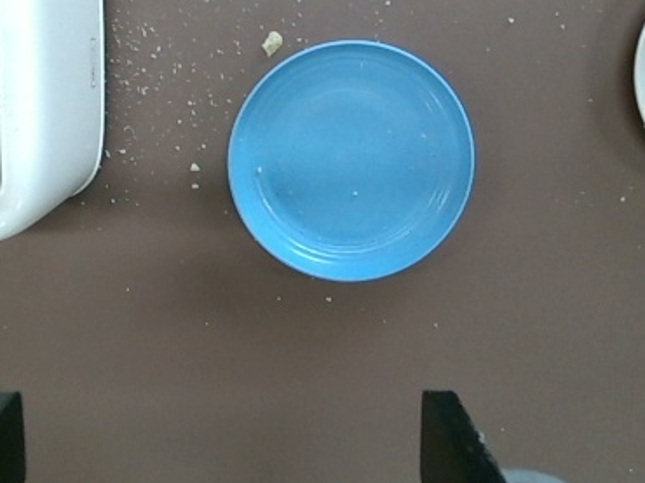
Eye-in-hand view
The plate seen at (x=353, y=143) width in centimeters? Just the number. 19.6
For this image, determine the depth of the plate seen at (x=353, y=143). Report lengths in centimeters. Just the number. 55.7
